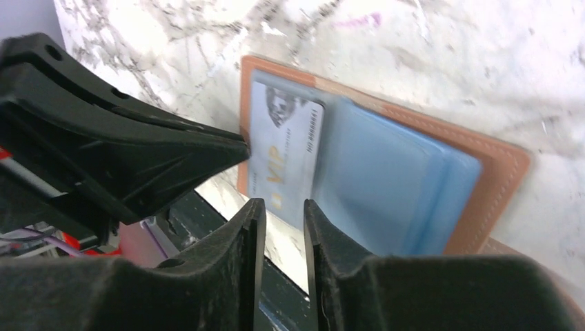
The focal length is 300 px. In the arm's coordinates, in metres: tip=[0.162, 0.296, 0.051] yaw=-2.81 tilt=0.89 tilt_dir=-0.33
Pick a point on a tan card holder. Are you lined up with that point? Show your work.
Tan card holder: at (504, 158)
Spot straight below the gripper: (322, 186)
Gap right in the image ≈ 0.080 m
Gap up in the image ≈ 0.033 m
Image right, in the arm's axes = (cos(yaw), sin(yaw)) = (cos(-2.81), sin(-2.81)) = (-0.946, -0.326)
Image up, in the arm's axes = (-sin(yaw), cos(yaw)) = (0.326, -0.946)
Move = gap right × image right + gap up × image up = 0.080 × (-0.946, -0.326) + 0.033 × (0.326, -0.946) = (-0.065, -0.057) m
Goal = tip + move = (0.162, 0.296) + (-0.065, -0.057) = (0.097, 0.239) m
Distance to move = √((-0.065)² + (-0.057)²) = 0.086 m
Lined up (within 0.02 m)? 0.086 ≥ 0.02, so no
